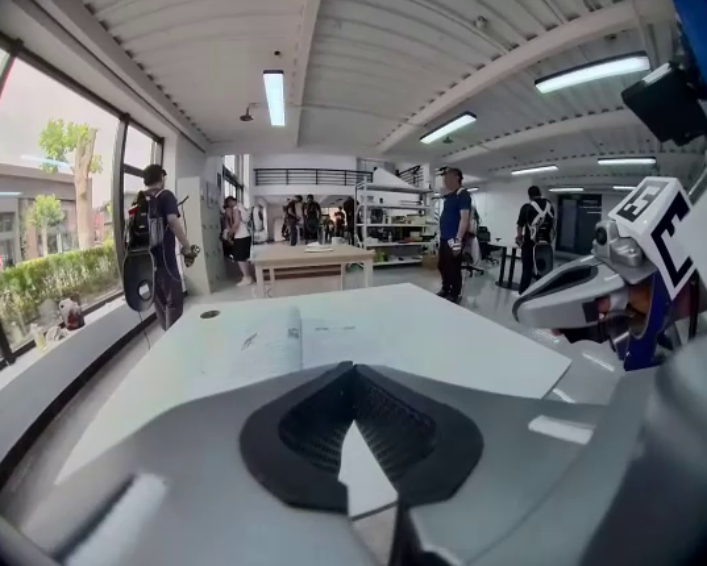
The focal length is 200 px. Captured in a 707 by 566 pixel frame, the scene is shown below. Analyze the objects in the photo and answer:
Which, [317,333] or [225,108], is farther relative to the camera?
[225,108]

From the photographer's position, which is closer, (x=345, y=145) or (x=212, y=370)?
(x=212, y=370)

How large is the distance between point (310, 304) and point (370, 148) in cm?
473.3

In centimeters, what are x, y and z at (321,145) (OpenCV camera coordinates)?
(-69.5, -304.2, 376.8)

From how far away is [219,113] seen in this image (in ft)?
6.934

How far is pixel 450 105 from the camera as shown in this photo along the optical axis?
6.335 ft

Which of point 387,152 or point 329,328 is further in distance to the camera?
point 387,152

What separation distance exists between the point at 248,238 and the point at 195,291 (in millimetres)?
1260

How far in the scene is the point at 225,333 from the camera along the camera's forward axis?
41.3 centimetres

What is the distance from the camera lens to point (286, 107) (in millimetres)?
2136

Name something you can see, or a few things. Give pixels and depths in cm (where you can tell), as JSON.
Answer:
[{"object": "wooden table", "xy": [316, 256], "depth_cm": 160.7}, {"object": "book", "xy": [300, 328]}]

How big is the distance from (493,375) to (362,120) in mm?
3980

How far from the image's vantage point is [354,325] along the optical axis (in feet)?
1.520

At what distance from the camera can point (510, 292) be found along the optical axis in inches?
110.52

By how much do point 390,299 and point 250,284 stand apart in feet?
10.908

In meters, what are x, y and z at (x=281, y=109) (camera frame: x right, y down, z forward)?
(-0.914, -2.177, 1.887)

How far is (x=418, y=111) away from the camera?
2.451m

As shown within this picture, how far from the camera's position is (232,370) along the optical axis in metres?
0.301
